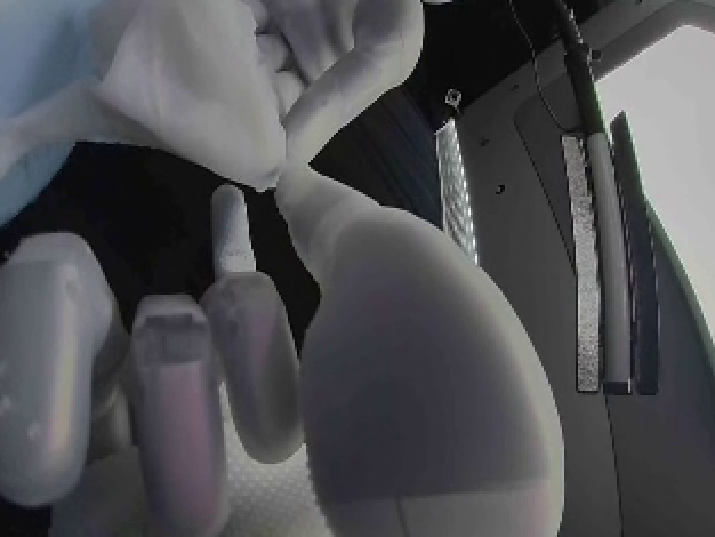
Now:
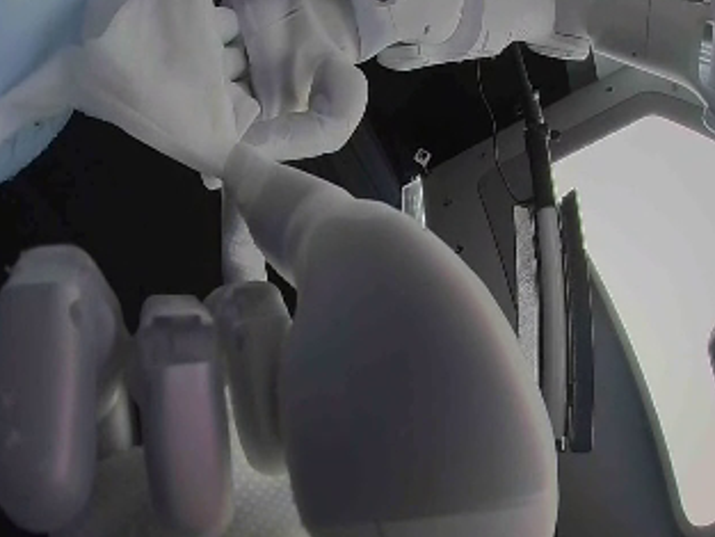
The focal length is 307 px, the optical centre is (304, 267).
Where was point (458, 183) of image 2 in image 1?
[493, 120]
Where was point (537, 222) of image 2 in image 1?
[588, 151]
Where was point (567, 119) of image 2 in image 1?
[601, 37]
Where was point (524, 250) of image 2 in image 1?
[576, 182]
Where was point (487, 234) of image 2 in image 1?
[530, 171]
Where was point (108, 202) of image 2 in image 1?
[142, 200]
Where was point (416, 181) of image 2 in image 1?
[449, 124]
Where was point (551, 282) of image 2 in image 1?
[608, 213]
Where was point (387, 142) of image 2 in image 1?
[415, 89]
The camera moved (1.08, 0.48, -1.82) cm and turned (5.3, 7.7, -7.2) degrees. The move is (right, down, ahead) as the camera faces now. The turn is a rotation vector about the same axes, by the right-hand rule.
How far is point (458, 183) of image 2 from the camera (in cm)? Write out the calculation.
Same point in image 1: (493, 120)
Lens distortion: too large to triangulate
Depth by eye ≈ 237.3 cm
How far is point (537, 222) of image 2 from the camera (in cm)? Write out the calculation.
Same point in image 1: (588, 151)
Lens distortion: too large to triangulate
Depth by eye ≈ 47.9 cm
